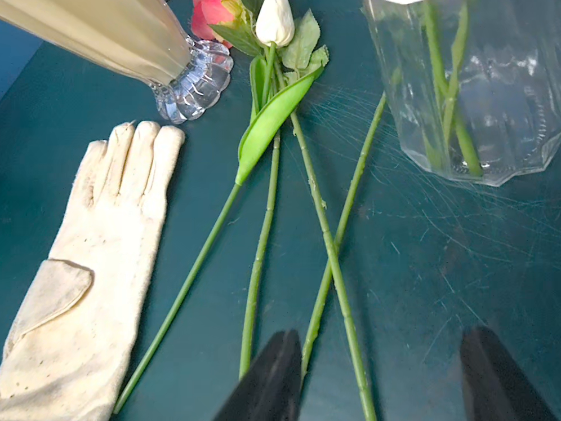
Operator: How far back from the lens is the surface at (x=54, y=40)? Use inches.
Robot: 12.6 in
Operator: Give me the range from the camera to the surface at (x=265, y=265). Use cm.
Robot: 29.7 cm
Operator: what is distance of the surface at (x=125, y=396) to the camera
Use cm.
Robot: 32.8 cm
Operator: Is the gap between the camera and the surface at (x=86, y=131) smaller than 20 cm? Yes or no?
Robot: no
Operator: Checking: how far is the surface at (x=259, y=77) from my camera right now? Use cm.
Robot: 34.8 cm
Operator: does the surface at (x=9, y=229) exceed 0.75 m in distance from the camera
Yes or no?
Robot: no
